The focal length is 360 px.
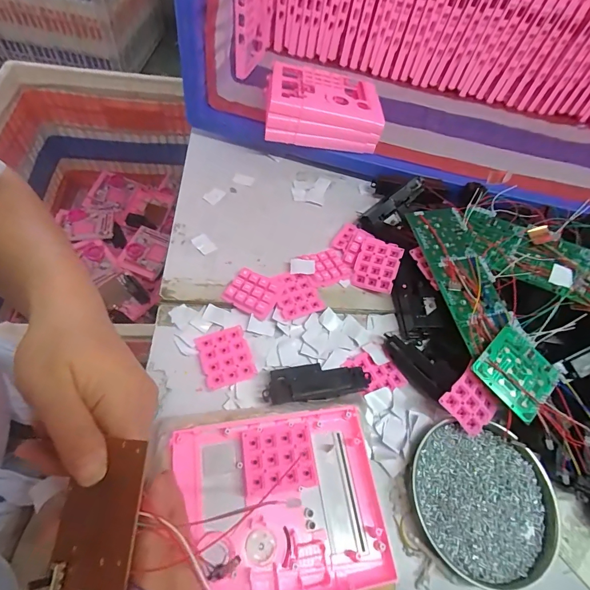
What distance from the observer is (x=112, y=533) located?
16.8 cm

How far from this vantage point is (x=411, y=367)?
1.272 feet

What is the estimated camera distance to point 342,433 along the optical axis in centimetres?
32.8

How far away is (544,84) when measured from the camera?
63.3cm

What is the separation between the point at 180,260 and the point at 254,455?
237 millimetres

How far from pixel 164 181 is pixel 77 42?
32.23 inches

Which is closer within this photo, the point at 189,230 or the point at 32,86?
the point at 189,230

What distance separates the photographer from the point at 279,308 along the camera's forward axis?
1.323ft

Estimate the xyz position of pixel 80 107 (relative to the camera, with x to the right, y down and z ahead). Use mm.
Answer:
(-651, -567, 1086)

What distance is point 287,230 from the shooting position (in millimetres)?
476

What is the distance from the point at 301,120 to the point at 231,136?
0.367 feet

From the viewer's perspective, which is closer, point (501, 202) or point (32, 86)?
point (501, 202)

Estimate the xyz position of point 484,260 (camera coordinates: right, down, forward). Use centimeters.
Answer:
(22.4, -4.0, 42.4)

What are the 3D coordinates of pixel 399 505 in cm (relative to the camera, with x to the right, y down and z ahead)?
(9.7, 19.5, 33.2)

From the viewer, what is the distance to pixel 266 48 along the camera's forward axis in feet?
2.25

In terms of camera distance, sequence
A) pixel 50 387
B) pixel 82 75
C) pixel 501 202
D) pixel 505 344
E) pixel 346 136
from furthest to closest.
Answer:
pixel 82 75 > pixel 346 136 > pixel 501 202 > pixel 505 344 > pixel 50 387

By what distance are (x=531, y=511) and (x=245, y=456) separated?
268 millimetres

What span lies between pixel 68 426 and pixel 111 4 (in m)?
1.86

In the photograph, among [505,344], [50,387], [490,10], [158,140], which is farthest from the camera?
[158,140]

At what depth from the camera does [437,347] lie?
392mm

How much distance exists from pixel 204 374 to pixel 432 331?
25.0 cm

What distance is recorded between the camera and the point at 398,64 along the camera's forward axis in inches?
26.04
